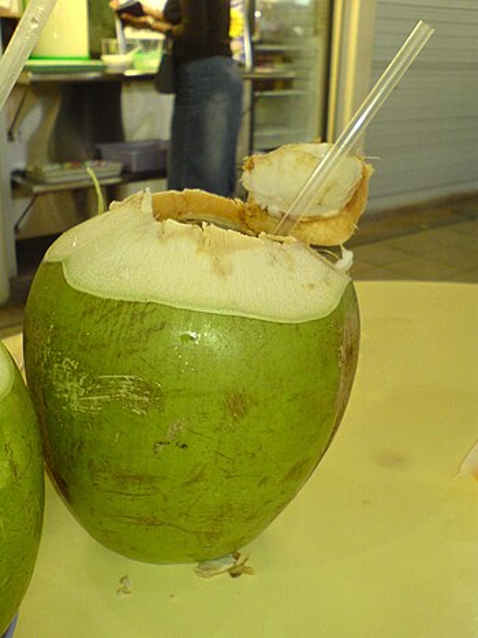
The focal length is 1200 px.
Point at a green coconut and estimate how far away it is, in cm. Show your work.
Pixel: (186, 375)
Edge pixels: (170, 560), (200, 191)
Span in the image = sqrt((200 - 170)**2 + (560 - 191)**2) = 370 px
Physical span ~ 17.6 cm
Depth = focal length * physical span / span in the image = 1200 * 17.6 / 370 = 57.1 cm
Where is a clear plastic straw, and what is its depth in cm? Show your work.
Pixel: (355, 125)
Edge pixels: (279, 234), (429, 26)
Span in the image = sqrt((429 - 279)**2 + (234 - 26)**2) = 256 px
Physical span ~ 13.1 cm
Depth = focal length * physical span / span in the image = 1200 * 13.1 / 256 = 61.4 cm
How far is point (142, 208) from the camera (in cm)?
59.8
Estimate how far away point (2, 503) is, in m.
0.52
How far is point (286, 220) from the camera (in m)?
0.64
